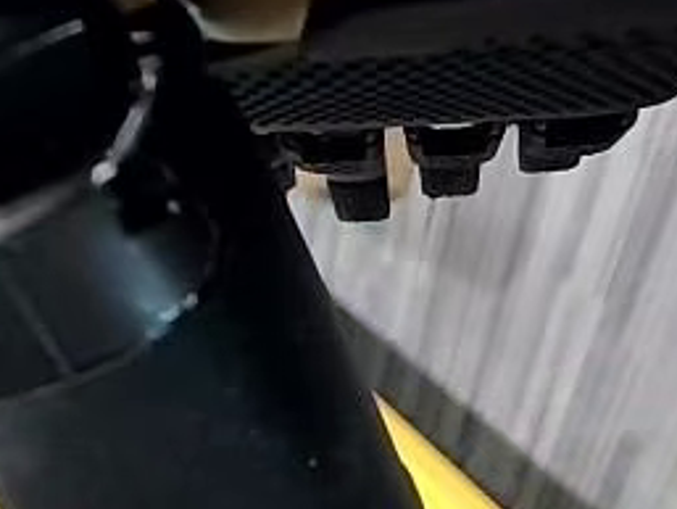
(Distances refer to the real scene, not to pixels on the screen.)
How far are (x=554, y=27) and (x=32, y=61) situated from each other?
0.117 ft

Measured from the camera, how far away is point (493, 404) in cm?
100.1

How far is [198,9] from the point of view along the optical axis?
61 mm

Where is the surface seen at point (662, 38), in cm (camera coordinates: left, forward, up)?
(-2.4, 6.2, 1.5)

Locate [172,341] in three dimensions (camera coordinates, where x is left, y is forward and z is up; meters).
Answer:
(0.013, 0.060, -0.007)

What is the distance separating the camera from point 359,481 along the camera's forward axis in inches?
2.79

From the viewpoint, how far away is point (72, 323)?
5.7 cm

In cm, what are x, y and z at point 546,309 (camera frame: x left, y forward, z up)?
(-24.3, 93.0, -6.5)

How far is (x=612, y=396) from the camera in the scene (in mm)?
827

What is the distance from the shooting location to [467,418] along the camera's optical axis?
1050 millimetres

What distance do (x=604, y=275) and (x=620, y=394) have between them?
12.9cm

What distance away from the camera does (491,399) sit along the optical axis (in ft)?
3.304

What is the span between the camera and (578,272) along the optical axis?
0.887 meters

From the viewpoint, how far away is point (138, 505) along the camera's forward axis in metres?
0.062

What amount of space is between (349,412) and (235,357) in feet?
0.046
